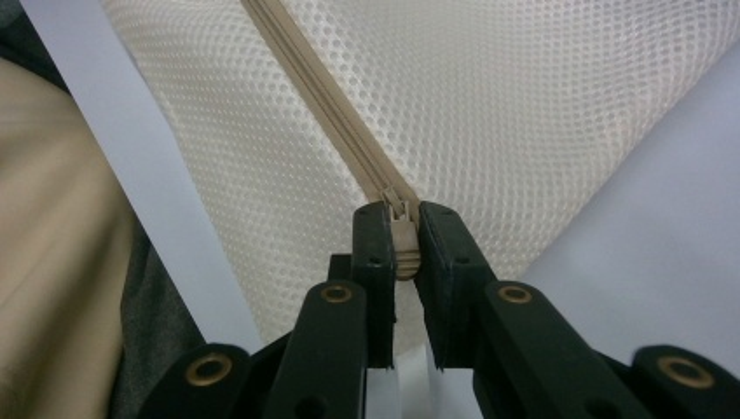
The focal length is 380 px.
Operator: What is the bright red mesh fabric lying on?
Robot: The mesh fabric is white or cream rather than red, and it lies on a plain white surface.
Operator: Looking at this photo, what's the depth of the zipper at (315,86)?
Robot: Roughly 122 mm
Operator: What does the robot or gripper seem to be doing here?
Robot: Opening or closing a zipper
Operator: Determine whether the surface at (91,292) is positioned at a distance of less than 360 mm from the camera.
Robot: Yes
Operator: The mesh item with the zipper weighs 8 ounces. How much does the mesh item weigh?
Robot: 8 ounces
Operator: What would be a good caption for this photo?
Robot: A black gripper holds the pull tab of a beige zipper on pale mesh fabric.
